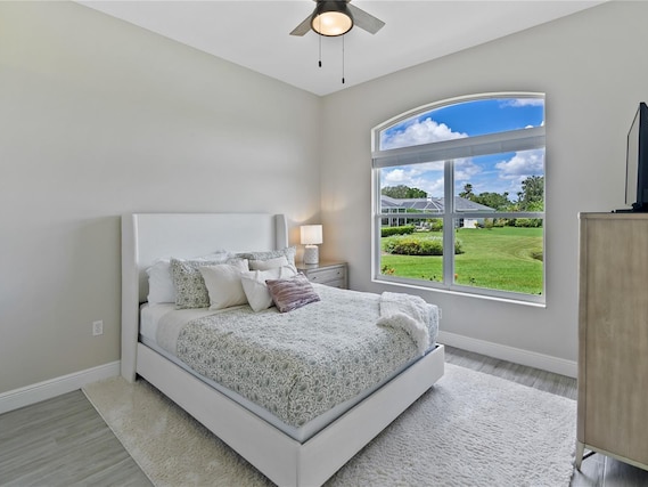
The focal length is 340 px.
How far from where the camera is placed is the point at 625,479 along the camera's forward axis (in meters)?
1.73

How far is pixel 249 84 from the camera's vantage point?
3859 mm

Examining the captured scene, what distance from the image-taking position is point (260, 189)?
13.2 feet

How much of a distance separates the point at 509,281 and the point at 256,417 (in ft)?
8.99

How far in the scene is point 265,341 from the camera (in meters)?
1.98

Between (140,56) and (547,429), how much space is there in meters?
4.27

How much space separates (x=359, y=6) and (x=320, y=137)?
2.11 meters

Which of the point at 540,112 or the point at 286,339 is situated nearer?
the point at 286,339

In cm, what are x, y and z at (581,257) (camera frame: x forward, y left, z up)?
(178, -138, -7)

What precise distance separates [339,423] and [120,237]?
94.4 inches

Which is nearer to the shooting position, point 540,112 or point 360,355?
point 360,355

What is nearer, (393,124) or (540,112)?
(540,112)

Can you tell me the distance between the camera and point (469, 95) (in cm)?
335

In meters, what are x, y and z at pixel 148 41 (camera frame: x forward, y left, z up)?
(3.09, 1.57, 1.81)

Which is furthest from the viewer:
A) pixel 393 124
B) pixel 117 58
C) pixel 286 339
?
pixel 393 124

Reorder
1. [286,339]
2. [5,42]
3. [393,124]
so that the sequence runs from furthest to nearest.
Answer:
[393,124]
[5,42]
[286,339]

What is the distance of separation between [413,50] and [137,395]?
155 inches

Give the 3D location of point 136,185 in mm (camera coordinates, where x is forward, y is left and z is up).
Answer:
(3029, 1650, 512)

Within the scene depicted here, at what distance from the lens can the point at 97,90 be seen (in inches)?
111

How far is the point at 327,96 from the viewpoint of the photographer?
15.3 ft

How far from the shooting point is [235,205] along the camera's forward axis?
3773 millimetres

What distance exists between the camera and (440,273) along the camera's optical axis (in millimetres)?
3800

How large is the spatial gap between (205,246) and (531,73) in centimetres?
342
